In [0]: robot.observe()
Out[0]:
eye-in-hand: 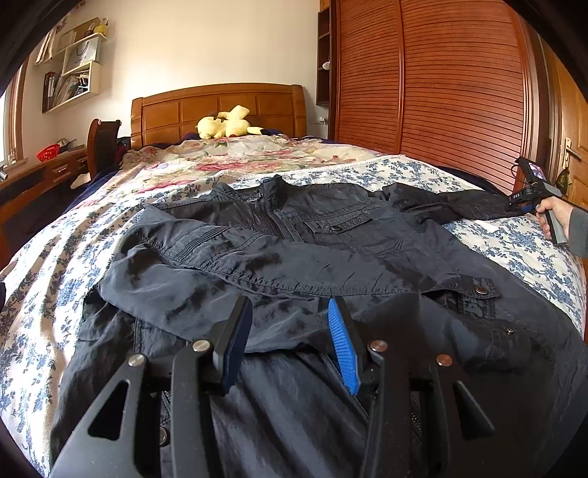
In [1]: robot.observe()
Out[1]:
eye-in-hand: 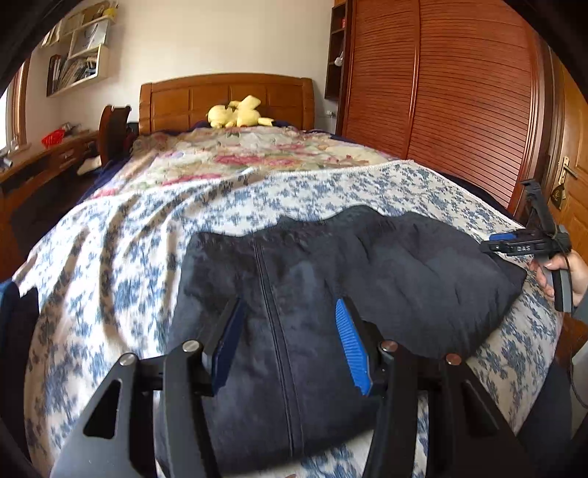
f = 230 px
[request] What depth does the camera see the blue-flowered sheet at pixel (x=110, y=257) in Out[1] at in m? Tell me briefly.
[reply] Around 0.305 meters.
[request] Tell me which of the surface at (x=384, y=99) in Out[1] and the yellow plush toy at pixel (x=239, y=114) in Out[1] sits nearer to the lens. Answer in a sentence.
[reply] The surface at (x=384, y=99) in Out[1] is nearer.
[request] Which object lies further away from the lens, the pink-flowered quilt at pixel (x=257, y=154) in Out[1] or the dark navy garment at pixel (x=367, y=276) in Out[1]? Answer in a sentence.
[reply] I think the pink-flowered quilt.
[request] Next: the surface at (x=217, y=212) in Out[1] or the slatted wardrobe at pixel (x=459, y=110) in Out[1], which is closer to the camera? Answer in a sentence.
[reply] The surface at (x=217, y=212) in Out[1] sits closer.
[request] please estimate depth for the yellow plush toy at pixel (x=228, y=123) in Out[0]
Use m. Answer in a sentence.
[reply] Its depth is about 1.402 meters.
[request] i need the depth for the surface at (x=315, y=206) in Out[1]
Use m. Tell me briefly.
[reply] Depth: 0.533 meters.
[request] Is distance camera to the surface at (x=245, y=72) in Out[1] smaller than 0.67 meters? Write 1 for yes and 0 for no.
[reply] 0
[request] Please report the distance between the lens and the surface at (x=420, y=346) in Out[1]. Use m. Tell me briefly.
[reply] Estimated at 0.177 meters.
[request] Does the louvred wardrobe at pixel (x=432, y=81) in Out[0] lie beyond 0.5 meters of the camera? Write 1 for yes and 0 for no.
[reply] 1
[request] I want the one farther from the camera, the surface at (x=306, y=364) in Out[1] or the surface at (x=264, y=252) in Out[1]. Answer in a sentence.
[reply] The surface at (x=264, y=252) in Out[1] is the more distant one.
